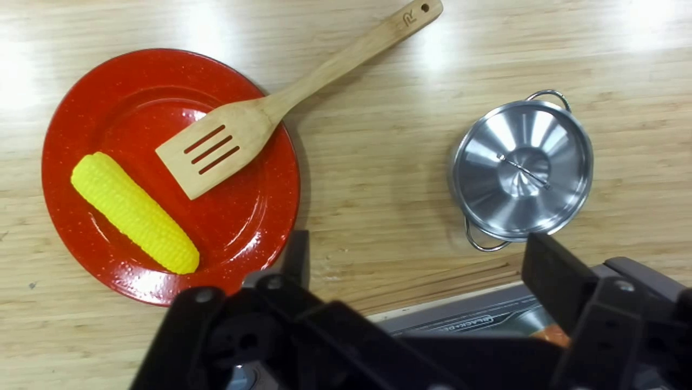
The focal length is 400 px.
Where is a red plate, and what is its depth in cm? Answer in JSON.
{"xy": [147, 92], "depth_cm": 38.3}
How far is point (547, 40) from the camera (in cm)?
37.4
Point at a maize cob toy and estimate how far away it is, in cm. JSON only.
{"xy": [101, 182], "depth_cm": 36.8}
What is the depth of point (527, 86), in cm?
38.2
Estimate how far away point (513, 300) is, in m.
0.320
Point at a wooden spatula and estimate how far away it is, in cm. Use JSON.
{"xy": [214, 147], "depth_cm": 37.1}
